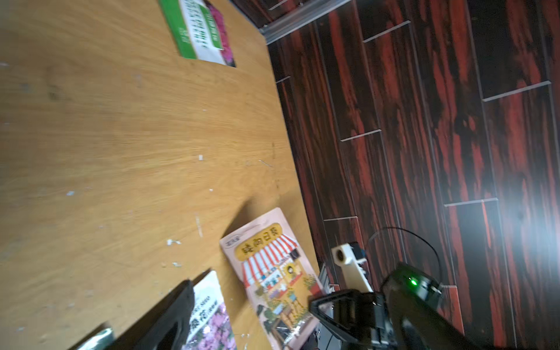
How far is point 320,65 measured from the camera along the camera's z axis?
0.585m

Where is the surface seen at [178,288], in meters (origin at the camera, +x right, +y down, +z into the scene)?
(-0.047, 0.045, 0.084)

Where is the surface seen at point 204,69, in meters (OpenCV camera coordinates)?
(-0.134, -0.165, 0.318)

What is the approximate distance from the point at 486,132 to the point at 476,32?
0.218 m

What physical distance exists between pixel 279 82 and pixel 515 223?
72.0 centimetres

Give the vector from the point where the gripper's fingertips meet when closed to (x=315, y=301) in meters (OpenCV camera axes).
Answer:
(0.043, 0.127, 0.205)

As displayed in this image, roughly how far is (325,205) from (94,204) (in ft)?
1.848

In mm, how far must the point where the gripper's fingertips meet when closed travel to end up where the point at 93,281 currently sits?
168

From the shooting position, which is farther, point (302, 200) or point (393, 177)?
point (302, 200)

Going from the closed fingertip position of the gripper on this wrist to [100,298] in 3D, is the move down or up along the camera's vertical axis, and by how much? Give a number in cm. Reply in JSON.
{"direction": "down", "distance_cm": 4.1}

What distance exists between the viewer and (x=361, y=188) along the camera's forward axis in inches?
23.48

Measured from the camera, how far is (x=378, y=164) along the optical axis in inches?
22.41

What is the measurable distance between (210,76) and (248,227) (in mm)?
242

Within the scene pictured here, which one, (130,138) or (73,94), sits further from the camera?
(130,138)

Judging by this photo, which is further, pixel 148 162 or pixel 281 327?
pixel 281 327

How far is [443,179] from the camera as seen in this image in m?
0.518

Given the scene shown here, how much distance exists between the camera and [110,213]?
174 mm

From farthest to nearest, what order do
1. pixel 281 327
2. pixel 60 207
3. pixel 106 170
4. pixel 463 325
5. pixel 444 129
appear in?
pixel 463 325
pixel 444 129
pixel 281 327
pixel 106 170
pixel 60 207

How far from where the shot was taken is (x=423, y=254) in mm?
562

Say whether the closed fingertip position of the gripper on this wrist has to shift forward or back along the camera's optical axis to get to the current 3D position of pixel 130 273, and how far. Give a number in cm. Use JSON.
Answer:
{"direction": "forward", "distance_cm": 8.4}

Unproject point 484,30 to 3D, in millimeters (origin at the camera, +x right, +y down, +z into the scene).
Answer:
(450, -314, 447)

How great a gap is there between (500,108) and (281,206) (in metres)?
0.557

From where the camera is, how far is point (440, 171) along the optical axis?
20.37 inches

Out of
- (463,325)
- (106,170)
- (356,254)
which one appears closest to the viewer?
(106,170)

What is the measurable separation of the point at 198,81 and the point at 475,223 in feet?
2.304

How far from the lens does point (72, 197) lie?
0.506 ft

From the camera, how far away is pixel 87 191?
16.2 centimetres
